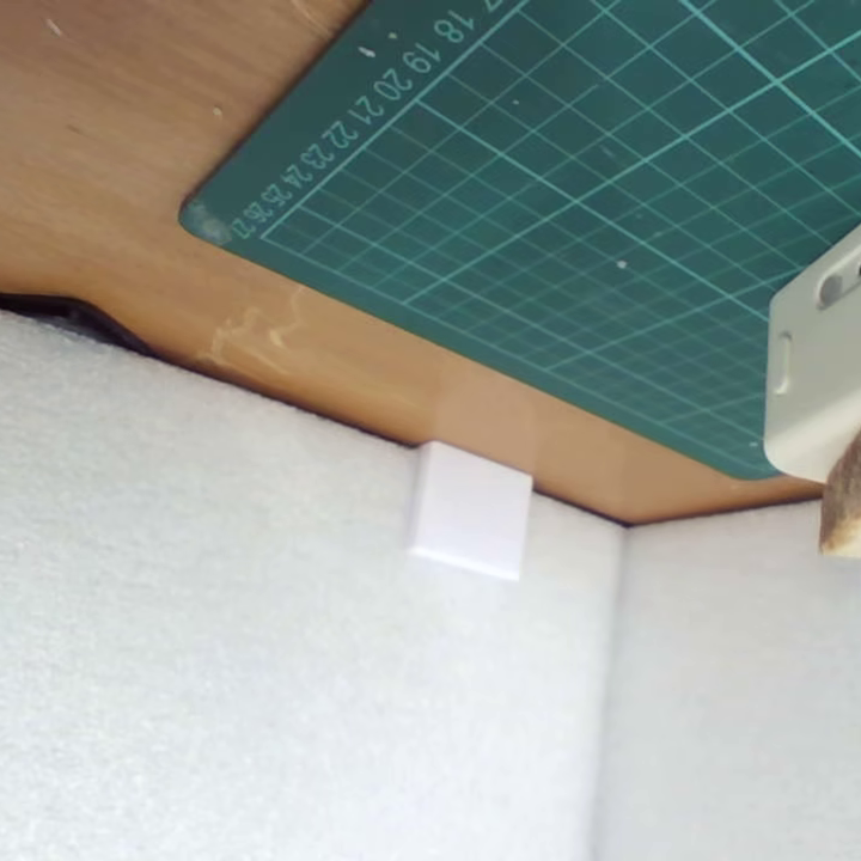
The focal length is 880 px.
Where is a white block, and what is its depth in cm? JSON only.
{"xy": [475, 492], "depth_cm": 53.6}
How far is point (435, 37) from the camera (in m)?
0.229
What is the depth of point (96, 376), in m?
0.421
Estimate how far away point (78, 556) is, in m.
0.404
